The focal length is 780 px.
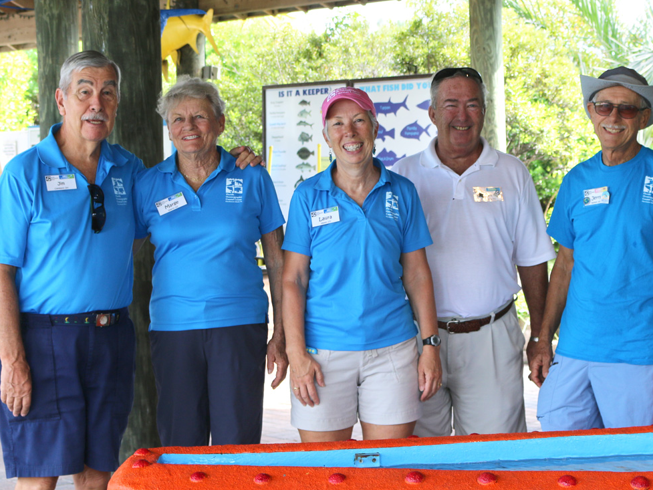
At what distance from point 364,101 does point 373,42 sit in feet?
62.8

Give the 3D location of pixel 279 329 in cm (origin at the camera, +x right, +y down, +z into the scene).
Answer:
(-17, 31, 289)

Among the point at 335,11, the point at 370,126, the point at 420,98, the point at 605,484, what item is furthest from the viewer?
the point at 335,11

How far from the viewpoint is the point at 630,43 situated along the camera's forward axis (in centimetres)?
1261

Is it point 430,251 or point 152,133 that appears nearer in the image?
point 430,251

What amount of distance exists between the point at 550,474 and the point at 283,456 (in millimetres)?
568

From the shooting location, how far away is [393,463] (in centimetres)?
170

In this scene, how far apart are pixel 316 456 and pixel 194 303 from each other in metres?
1.21

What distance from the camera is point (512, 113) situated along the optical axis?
16184 mm

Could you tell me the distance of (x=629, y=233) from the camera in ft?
8.90

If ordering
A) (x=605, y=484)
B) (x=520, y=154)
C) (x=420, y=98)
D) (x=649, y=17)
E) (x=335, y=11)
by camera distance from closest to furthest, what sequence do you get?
(x=605, y=484), (x=420, y=98), (x=649, y=17), (x=520, y=154), (x=335, y=11)

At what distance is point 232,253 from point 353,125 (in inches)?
25.1

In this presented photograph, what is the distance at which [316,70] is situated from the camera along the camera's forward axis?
2160 cm

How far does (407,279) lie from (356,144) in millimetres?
529

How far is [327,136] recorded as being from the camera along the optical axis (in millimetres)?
2803

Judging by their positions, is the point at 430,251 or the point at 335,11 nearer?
the point at 430,251

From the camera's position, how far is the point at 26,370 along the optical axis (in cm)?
256

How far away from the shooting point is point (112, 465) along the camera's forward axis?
2.76 metres

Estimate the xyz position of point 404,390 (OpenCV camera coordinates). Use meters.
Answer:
(0.27, 0.51, 2.73)

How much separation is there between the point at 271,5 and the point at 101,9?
4380mm

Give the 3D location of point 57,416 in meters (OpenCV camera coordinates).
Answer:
(-0.90, 0.57, 2.63)

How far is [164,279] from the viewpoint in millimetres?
2843

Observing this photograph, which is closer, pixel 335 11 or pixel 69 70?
pixel 69 70
